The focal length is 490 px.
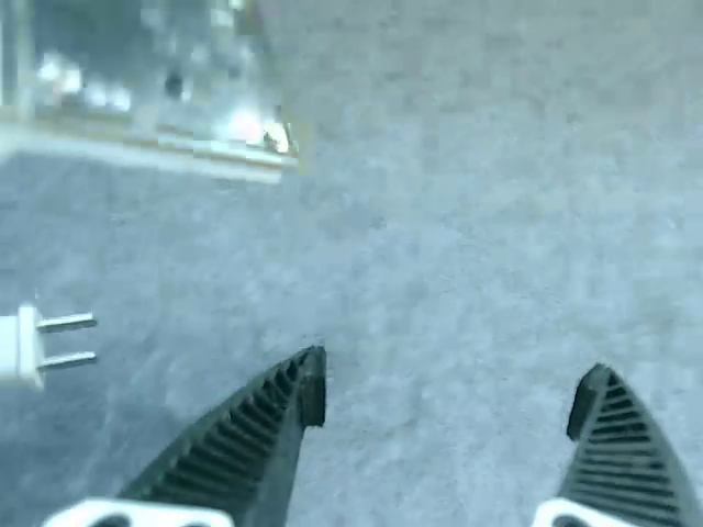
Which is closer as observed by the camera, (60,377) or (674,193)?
(60,377)

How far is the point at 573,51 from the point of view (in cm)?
28.0

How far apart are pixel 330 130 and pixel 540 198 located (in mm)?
104

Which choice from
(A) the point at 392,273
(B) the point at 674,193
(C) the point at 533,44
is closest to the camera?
(A) the point at 392,273

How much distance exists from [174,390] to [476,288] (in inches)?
4.89

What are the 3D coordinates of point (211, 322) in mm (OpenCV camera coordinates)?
(-56, 21, 184)

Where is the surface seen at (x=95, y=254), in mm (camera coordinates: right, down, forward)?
(-101, -4, 187)

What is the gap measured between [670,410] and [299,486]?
0.505 ft

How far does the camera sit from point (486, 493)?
180 millimetres

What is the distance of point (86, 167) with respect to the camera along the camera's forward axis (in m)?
0.201

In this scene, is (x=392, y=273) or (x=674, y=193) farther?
(x=674, y=193)

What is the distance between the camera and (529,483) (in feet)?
0.603

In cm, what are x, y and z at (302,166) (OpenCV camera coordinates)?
(-2.7, -4.3, 21.8)

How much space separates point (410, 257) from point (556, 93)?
132 millimetres

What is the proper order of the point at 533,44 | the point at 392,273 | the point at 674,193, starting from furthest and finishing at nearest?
the point at 533,44 → the point at 674,193 → the point at 392,273

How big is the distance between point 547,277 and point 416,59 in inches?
5.07

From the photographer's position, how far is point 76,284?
0.594 ft

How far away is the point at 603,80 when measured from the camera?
0.900ft

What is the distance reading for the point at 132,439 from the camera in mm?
166

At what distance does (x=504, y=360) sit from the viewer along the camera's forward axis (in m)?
0.200

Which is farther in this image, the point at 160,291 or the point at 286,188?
the point at 286,188

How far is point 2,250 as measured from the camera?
7.15 inches

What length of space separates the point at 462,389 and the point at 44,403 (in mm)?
147
